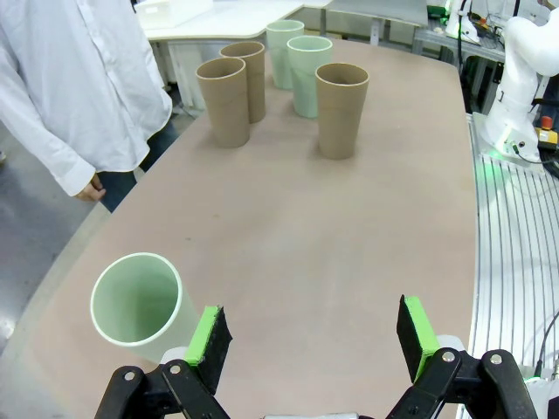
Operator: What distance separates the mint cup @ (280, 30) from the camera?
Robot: 61.7 cm.
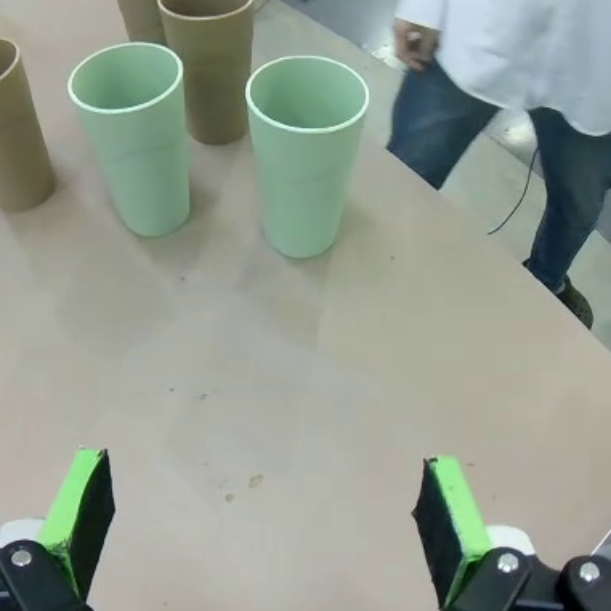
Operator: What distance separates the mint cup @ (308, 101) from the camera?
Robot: 43.9 cm.
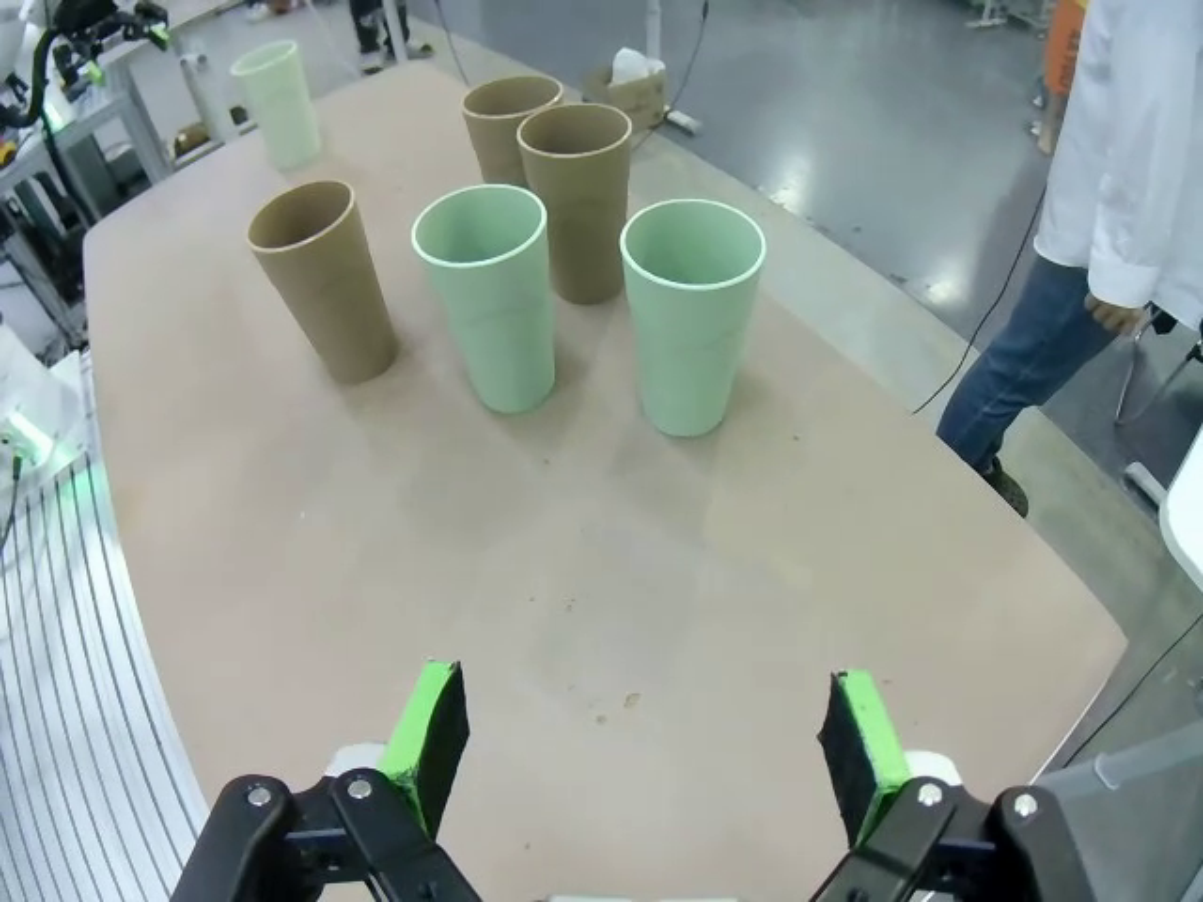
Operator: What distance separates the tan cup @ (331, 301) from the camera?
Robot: 46.7 cm.
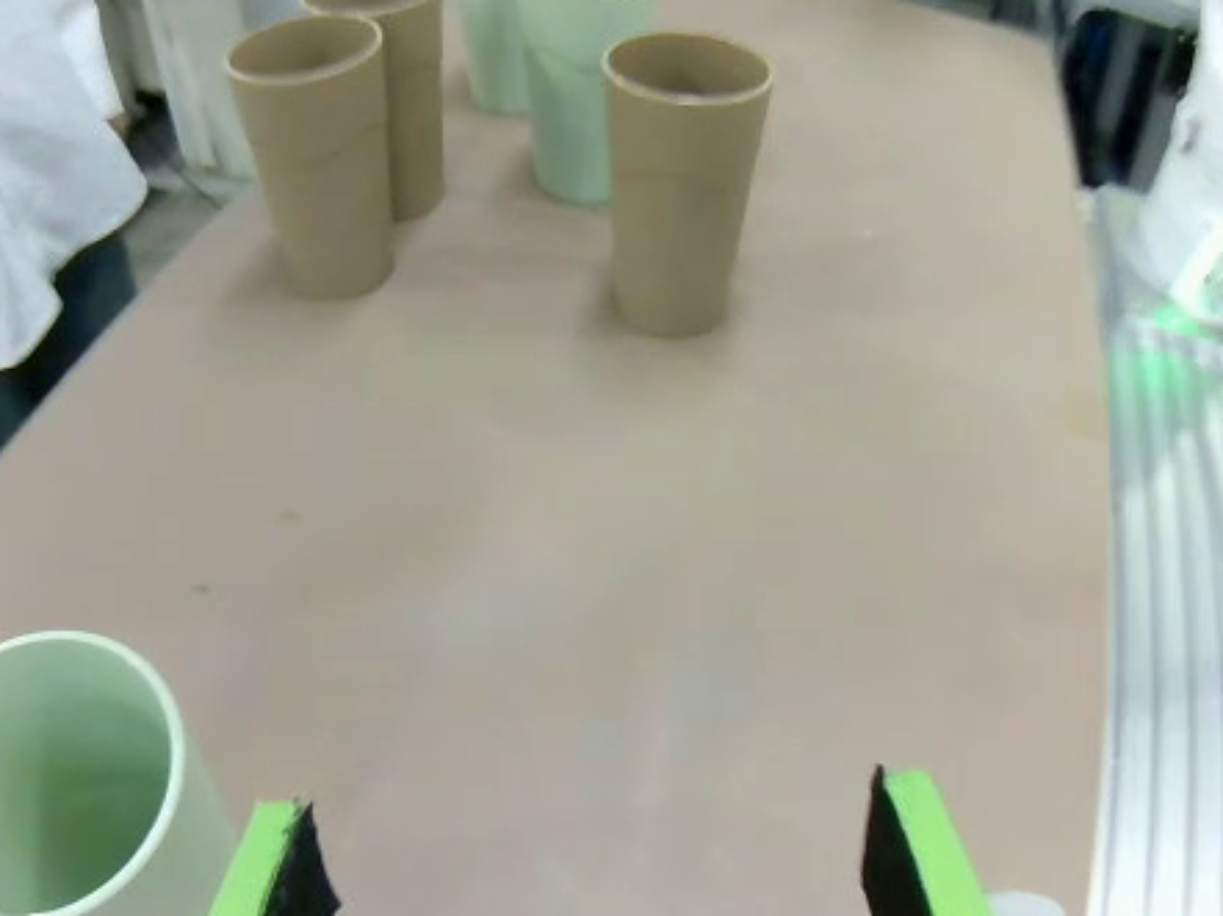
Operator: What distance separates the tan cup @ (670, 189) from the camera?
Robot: 48.5 cm.
